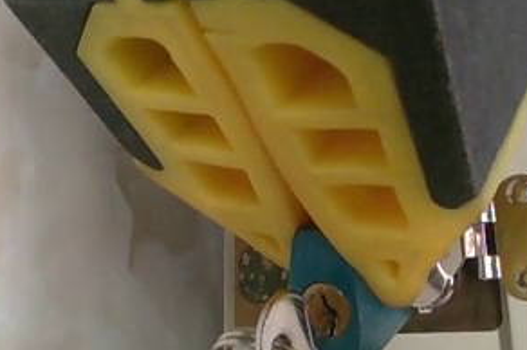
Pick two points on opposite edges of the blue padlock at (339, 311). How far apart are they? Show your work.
True size ~ 1.9 cm
Endpoints: (290, 271), (382, 347)
Size in pixels = sqrt((382 - 290)**2 + (347 - 271)**2) = 119 px
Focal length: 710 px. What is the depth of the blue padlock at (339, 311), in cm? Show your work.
Distance from the camera = focal length * true size / size in pixels = 710 * 1.9 / 119 = 11.3 cm
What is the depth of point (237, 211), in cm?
10.6
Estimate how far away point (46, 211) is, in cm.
19.5
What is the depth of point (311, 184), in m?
0.091
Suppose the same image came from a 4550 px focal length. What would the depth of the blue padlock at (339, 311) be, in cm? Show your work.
Distance from the camera = focal length * true size / size in pixels = 4550 * 1.9 / 119 = 72.6 cm
